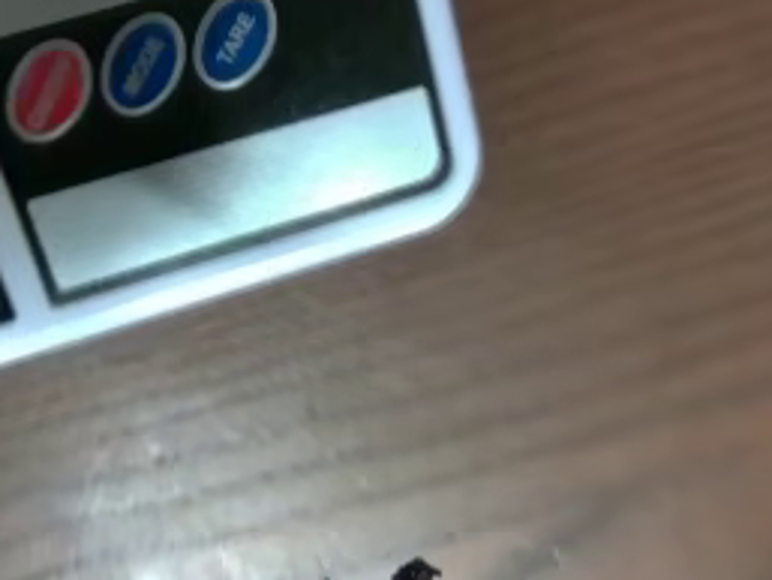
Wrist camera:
2.7 centimeters wide hole, the blue tare button at x=142, y=64 pass or not
yes
What is the distance between the camera and the blue tare button at x=142, y=64? Reply in plain English.
I'd say 14.4 centimeters.
